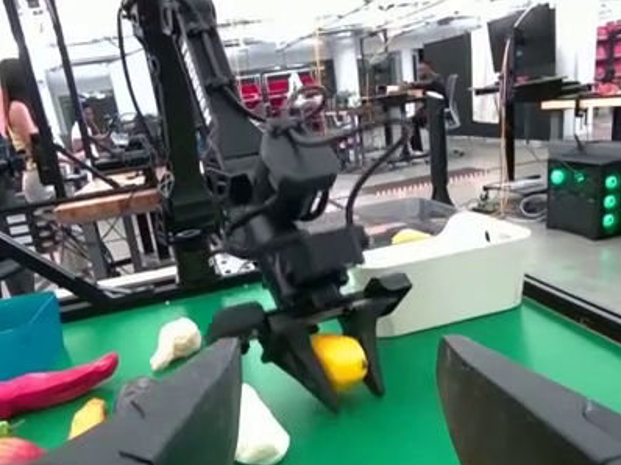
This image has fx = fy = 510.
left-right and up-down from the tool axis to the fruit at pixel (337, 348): 31 mm right, 144 mm down
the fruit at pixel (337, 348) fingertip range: 307 mm
